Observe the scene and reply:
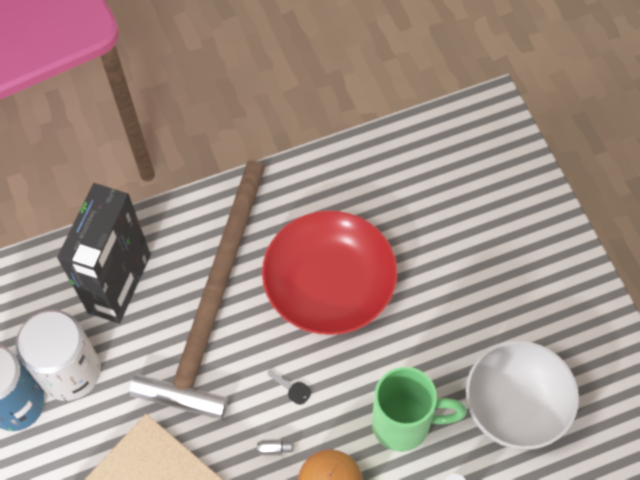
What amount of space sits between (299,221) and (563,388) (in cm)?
37.2

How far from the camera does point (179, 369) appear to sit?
51.78 inches

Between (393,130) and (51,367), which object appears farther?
(393,130)

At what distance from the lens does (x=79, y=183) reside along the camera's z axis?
215.1 centimetres

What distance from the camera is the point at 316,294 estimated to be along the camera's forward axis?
1.37 meters

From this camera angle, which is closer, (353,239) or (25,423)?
(25,423)

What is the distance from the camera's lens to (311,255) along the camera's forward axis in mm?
1395

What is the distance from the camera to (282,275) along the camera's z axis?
137.8 centimetres

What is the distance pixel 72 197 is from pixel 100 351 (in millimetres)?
842

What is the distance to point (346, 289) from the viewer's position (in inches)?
54.15

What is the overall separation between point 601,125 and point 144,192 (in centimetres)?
88.7

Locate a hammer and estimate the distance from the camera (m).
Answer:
(206,314), 1.341 m

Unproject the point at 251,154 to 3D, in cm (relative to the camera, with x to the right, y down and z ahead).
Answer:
(-13.1, -16.4, 217.2)

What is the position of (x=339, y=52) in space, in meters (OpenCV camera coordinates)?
(0.039, -0.376, 2.268)

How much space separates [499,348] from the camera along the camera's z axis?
1.30m

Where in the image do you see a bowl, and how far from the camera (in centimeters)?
(522, 395), 131.6 centimeters

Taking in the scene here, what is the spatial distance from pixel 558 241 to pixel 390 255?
8.42 inches

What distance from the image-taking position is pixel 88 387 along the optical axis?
4.314 ft
